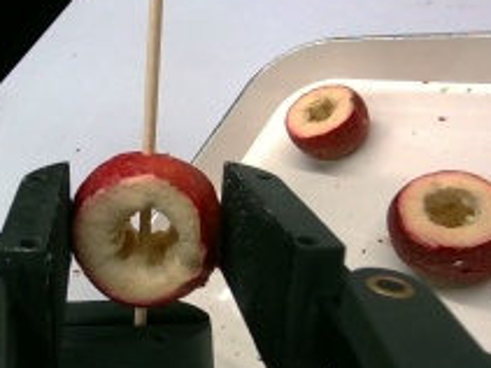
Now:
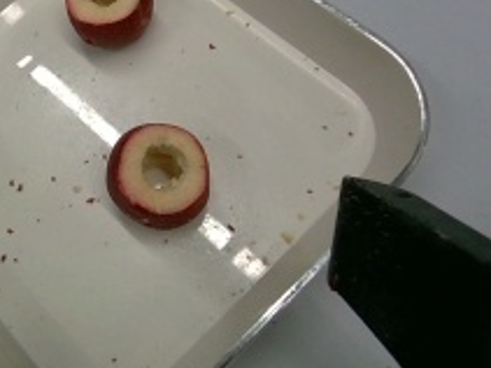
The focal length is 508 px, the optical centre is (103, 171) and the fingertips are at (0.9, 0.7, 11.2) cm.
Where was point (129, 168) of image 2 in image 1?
[413, 220]
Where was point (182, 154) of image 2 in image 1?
[465, 192]
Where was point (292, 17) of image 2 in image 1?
out of view
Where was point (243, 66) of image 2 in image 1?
[487, 119]
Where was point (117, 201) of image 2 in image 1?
[415, 258]
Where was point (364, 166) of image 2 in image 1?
out of view
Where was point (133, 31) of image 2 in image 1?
[359, 131]
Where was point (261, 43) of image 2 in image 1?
out of view
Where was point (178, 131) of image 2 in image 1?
[449, 174]
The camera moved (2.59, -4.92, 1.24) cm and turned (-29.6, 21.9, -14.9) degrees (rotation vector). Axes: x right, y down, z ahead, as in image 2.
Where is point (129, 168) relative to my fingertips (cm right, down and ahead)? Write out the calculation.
Same point in image 1: (413, 220)
Lens distortion: small
With the camera's turn undone = (413, 220) rotated by (29.6, -21.9, 14.9) degrees = (208, 7)
Shift in y = 7 - 168 = -161 px
Pixels from centre = 7 - 171 = -164 px
Depth = (focal length * move down - pixels from centre * move ahead) / shift = (508 * (-4.92) - (-164) * 1.24) / (-161) = (-2499.36 - (-203.36)) / (-161) = -2296 / (-161) = 14.3 cm
Right of the camera = (x - centre x) * depth / focal length = (129 - 103) * 14.3 / 508 = 0.7 cm
Down from the camera = (y - centre y) * depth / focal length = (168 - 171) * 14.3 / 508 = -0.1 cm
From the fingertips = (right, down, depth) - fingertips = (0.7, -0.1, 14.3) - (0.9, 0.7, 11.2) = (-0.2, -0.8, 3.1) cm
If I closed now, would that point be between the fingertips? no
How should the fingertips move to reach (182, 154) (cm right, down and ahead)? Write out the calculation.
Same point in image 1: (465, 192)
Lens distortion: small
With the camera's turn undone = (465, 192) rotated by (29.6, -21.9, 14.9) degrees = (257, -5)
Shift in y = -5 - 154 = -159 px
Pixels from centre = -5 - 171 = -176 px
Depth = (focal length * move down - pixels from centre * move ahead) / shift = (508 * (-4.92) - (-176) * 1.24) / (-159) = (-2499.36 - (-218.24)) / (-159) = -2281.12 / (-159) = 14.3 cm
Right of the camera = (x - centre x) * depth / focal length = (182 - 103) * 14.3 / 508 = 2.2 cm
Down from the camera = (y - centre y) * depth / focal length = (154 - 171) * 14.3 / 508 = -0.5 cm
From the fingertips = (right, down, depth) - fingertips = (2.2, -0.5, 14.3) - (0.9, 0.7, 11.2) = (1.3, -1.2, 3.1) cm
If I closed now, would that point be between the fingertips? no
